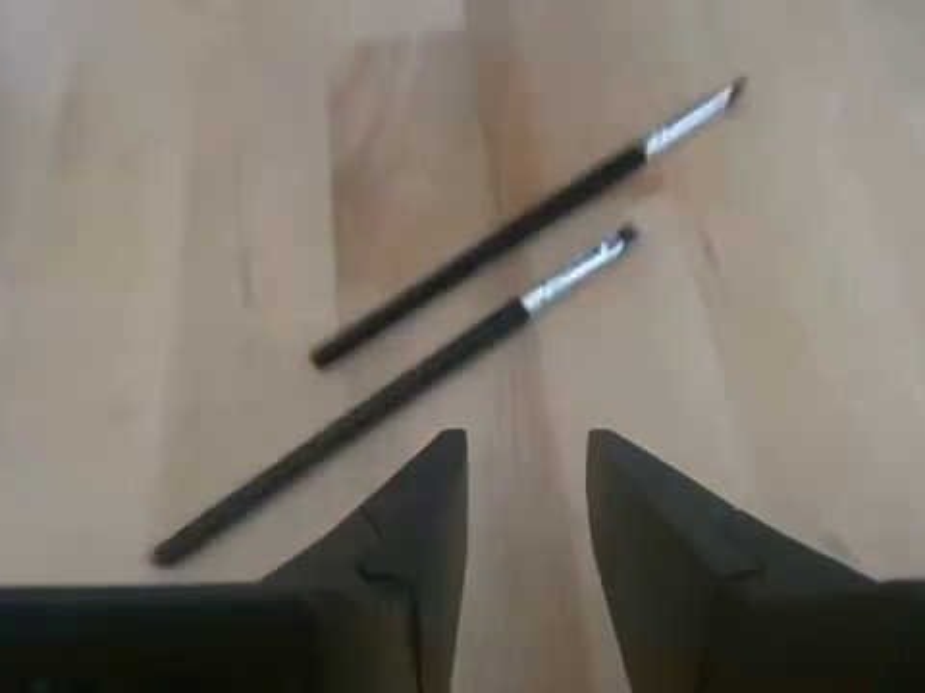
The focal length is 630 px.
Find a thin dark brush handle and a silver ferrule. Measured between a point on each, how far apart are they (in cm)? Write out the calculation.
Thin dark brush handle: pixel (236, 507), depth ≈ 14.5 cm
Silver ferrule: pixel (557, 287), depth ≈ 15.9 cm
Offset in the image plane ≈ 9.3 cm
Depth offset = 15.9 - 14.5 = 1.4 cm
Distance = √(offset in the image plane² + depth offset²) = √(9.3² + 1.4²) = 9.4 cm
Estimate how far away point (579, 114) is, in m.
0.18
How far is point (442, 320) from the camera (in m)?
0.16
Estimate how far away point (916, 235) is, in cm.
15.4
